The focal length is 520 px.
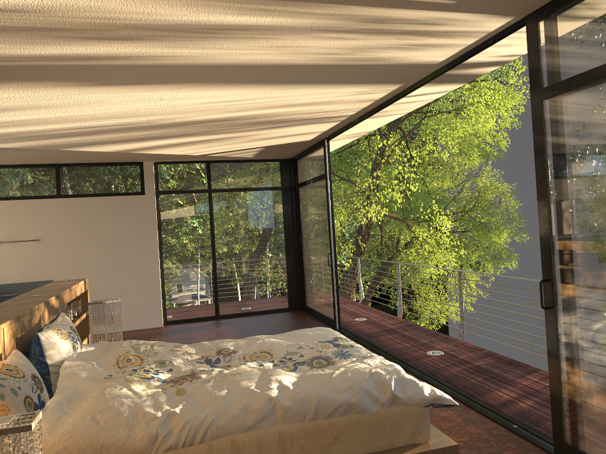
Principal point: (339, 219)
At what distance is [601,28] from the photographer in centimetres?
246

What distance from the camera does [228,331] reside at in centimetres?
714

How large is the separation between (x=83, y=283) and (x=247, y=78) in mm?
3208

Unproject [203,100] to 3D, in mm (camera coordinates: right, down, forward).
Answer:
(-860, -756, 3318)

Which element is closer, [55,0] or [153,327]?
[55,0]

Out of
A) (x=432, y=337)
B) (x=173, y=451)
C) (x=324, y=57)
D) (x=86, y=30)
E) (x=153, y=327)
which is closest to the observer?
(x=86, y=30)

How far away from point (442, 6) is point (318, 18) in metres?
0.62

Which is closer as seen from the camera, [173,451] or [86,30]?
[86,30]

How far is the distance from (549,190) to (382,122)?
151 inches

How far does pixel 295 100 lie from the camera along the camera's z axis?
13.0ft

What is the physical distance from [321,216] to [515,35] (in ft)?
13.8

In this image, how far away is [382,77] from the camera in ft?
12.3

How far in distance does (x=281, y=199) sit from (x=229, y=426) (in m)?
6.33

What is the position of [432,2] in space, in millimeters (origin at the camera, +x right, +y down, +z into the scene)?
(424, -986, 2373)

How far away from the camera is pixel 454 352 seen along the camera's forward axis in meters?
5.28

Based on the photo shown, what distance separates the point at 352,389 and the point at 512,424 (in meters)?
1.45

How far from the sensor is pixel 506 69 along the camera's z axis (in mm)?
13621

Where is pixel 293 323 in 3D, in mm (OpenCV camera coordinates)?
(-662, 1482, 7454)

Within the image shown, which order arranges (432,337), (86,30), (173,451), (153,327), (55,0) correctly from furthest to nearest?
(153,327) → (432,337) → (173,451) → (86,30) → (55,0)

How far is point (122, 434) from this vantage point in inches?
86.9

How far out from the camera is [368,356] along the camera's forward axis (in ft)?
10.1

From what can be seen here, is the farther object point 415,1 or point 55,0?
point 415,1

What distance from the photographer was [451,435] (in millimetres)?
3285
